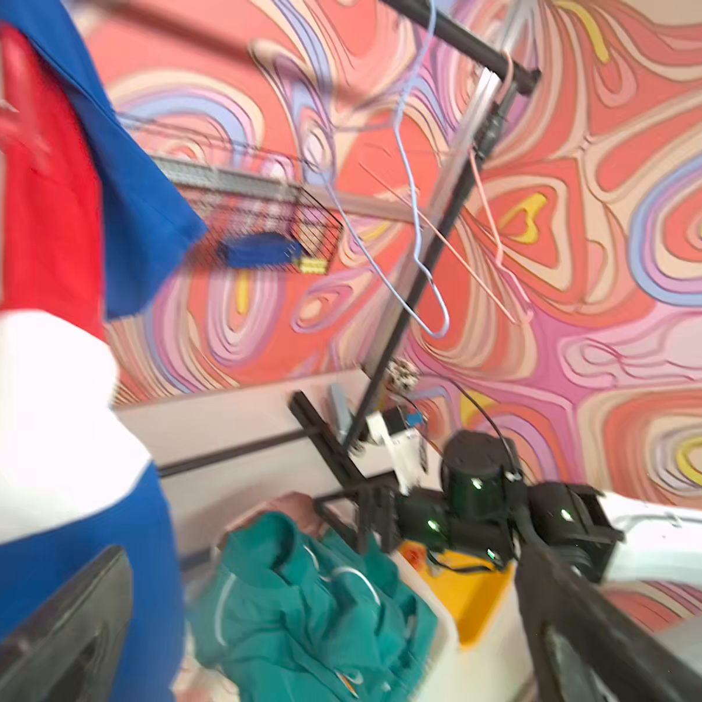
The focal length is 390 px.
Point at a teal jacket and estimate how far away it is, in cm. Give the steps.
Position in the image: (311, 625)
Opposite edges: (207, 589), (425, 659)
Size in the image = √((425 − 207)² + (659 − 589)²) = 229 px
Physical size ≈ 27.6 cm
Depth = focal length × physical size ÷ size in the image = 390 × 27.6 ÷ 229 = 47.0 cm
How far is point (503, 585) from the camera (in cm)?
66.2
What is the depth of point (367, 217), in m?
0.930
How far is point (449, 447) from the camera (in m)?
0.407
